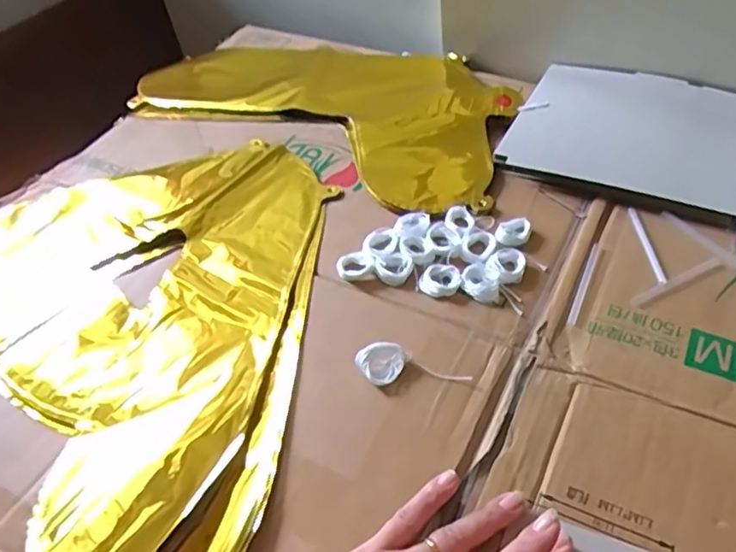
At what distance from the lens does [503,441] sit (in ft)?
1.263

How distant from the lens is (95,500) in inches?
15.18

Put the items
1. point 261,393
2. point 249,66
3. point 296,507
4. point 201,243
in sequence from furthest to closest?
point 249,66
point 201,243
point 261,393
point 296,507

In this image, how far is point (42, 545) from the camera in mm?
370

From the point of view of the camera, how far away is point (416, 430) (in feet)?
1.293

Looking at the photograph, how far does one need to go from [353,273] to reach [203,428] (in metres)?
0.153

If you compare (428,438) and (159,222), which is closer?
(428,438)

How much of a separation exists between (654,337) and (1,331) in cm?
46.7

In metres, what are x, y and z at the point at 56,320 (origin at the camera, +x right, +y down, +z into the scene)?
(-0.231, 0.033, 0.490)

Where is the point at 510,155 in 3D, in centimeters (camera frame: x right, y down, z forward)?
(12.6, -10.6, 55.2)

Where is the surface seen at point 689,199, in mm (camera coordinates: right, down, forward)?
(261, -62, 500)

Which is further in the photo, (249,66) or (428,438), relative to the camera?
(249,66)

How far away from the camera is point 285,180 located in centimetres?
57.7

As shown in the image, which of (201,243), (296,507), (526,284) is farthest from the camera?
(201,243)

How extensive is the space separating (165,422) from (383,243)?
0.667 ft

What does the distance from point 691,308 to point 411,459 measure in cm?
22.7

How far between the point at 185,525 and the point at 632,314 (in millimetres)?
315

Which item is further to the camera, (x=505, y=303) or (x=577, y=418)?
(x=505, y=303)

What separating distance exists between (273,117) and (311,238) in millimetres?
202

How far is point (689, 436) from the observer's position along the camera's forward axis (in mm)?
369

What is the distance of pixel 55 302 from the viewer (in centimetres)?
49.8

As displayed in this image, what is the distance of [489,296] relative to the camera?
457mm

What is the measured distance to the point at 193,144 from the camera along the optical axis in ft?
2.105
